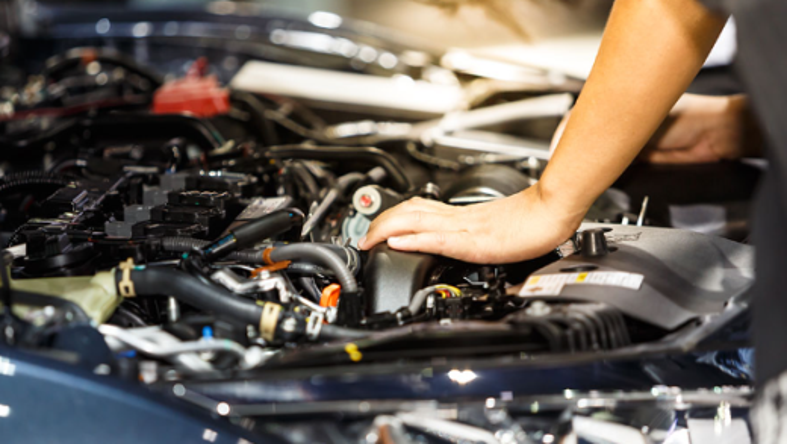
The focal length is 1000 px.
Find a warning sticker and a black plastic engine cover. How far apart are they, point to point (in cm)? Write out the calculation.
Warning sticker: pixel (578, 279), depth ≈ 82.9 cm
Black plastic engine cover: pixel (662, 270), depth ≈ 83.7 cm
Gap in the image plane ≈ 7.2 cm
Depth gap = 83.7 - 82.9 = 0.8 cm
Distance = √(gap in the image plane² + depth gap²) = √(7.2² + 0.8²) = 7.2 cm
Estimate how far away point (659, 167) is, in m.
1.185
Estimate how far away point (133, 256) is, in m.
0.869
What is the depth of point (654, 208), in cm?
111.8
